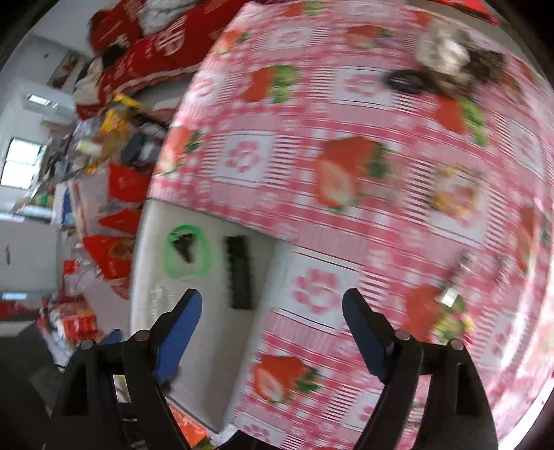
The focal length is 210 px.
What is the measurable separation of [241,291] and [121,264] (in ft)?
1.387

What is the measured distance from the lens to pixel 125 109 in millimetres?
406

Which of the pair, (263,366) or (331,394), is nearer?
(331,394)

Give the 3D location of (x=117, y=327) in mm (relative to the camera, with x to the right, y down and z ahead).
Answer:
(-1230, 731, 1259)

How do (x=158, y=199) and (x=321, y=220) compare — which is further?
(x=158, y=199)

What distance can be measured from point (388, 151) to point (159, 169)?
302 mm

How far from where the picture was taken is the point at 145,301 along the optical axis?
294 millimetres

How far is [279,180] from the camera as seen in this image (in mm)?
226

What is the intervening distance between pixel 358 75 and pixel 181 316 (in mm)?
300

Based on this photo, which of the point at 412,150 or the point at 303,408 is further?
the point at 303,408

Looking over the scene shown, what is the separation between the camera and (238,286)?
0.735ft

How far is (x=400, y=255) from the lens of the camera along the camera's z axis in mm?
172

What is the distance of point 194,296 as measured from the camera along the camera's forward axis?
0.102 m

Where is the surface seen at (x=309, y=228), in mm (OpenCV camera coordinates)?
(37, -7, 209)

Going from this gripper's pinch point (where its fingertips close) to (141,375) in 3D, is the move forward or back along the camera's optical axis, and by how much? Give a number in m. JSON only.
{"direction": "back", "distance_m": 0.080}

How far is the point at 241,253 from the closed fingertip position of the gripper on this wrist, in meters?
0.101

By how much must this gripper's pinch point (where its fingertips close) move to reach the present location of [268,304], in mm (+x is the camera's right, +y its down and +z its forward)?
(-4, 35, 86)

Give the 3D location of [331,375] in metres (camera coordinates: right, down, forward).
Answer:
(0.064, 0.148, 0.185)

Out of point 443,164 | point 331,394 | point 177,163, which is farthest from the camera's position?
point 177,163

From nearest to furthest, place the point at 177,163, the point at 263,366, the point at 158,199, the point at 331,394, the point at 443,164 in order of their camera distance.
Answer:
the point at 443,164
the point at 331,394
the point at 263,366
the point at 158,199
the point at 177,163

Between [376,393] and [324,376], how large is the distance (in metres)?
0.065

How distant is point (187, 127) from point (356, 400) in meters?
0.434

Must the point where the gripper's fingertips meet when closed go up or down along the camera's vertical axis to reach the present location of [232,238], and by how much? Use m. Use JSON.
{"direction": "up", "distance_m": 0.034}

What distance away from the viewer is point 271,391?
211 millimetres

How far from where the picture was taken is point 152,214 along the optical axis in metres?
0.273

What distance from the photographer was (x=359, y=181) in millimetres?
191

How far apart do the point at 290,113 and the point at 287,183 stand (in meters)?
0.093
